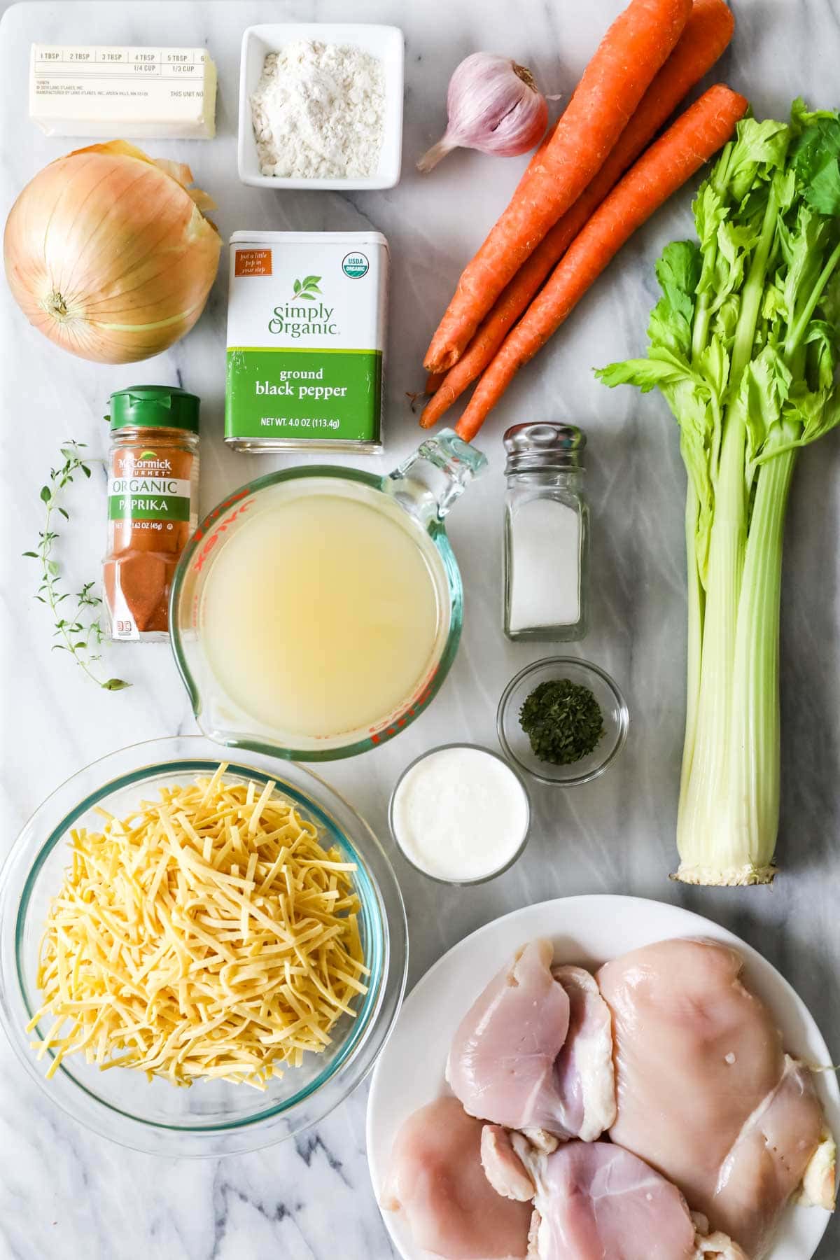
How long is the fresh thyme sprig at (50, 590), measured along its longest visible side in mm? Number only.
111

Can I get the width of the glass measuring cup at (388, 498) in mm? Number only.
114

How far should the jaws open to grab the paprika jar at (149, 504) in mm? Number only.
38

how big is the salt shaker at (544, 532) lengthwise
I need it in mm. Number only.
93

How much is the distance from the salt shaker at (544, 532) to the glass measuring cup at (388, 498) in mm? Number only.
81

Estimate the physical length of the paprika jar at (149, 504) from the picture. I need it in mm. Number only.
110

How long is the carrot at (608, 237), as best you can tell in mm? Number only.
196

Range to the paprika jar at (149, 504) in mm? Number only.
587

